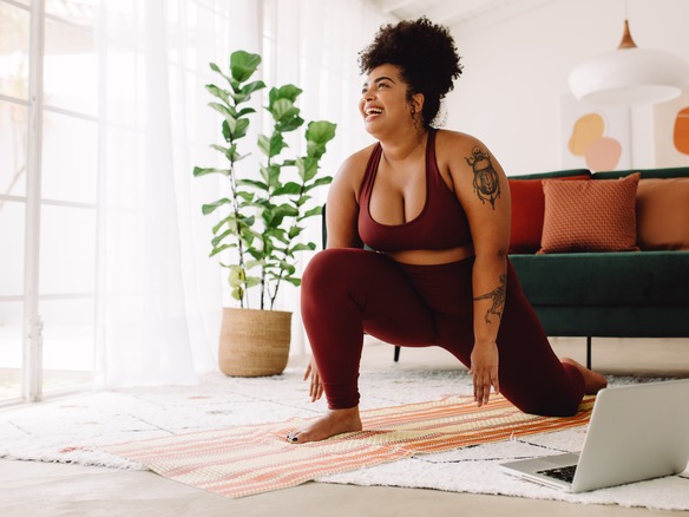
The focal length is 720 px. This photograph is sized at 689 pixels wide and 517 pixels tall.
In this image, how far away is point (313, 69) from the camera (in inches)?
172

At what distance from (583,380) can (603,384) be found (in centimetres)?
18

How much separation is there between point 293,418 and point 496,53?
189 inches

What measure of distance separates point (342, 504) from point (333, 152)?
365 cm

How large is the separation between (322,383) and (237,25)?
8.30ft

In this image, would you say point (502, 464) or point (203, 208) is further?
point (203, 208)

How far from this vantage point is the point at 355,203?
1.75m

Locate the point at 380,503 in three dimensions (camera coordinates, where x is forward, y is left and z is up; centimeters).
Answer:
(113, -6, -38)

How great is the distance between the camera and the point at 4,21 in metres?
2.57

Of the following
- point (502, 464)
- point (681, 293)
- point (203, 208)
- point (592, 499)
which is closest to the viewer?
point (592, 499)

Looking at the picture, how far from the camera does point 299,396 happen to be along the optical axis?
7.94 feet

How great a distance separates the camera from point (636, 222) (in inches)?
121

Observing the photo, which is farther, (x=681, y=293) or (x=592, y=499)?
(x=681, y=293)

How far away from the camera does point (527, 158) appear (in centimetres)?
574

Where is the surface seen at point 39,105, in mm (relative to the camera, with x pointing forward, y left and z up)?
(2619, 1075, 540)

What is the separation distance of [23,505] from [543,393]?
3.75 ft

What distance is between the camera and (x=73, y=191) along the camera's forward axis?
9.43 ft

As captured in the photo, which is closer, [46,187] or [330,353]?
[330,353]

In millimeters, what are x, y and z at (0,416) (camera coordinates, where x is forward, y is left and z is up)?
(2151, 993, -456)

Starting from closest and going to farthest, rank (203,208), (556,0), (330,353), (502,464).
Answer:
1. (502,464)
2. (330,353)
3. (203,208)
4. (556,0)

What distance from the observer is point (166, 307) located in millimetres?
2852

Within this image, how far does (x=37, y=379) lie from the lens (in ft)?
8.42

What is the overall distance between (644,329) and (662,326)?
61 mm
